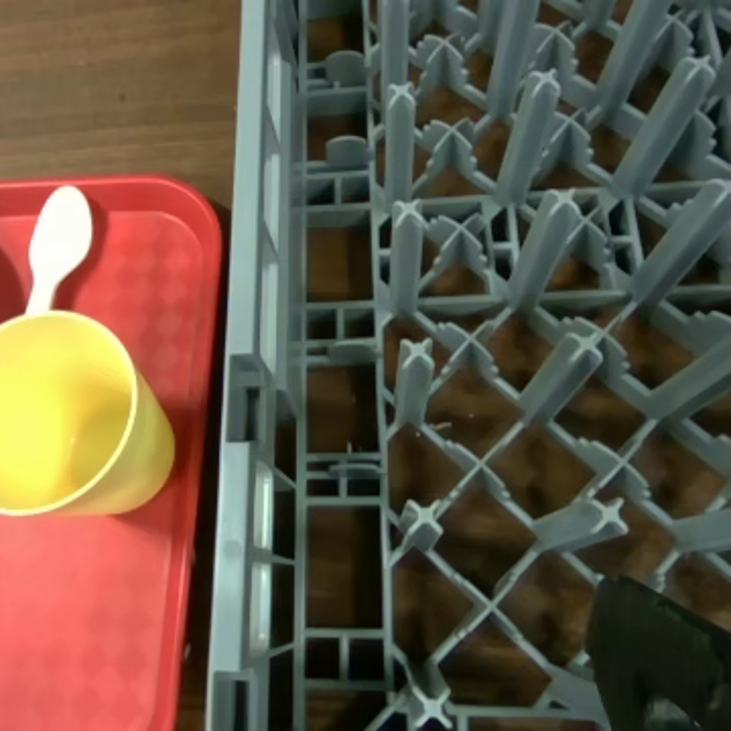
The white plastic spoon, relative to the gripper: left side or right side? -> Left
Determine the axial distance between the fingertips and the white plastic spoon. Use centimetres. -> 27.3 centimeters
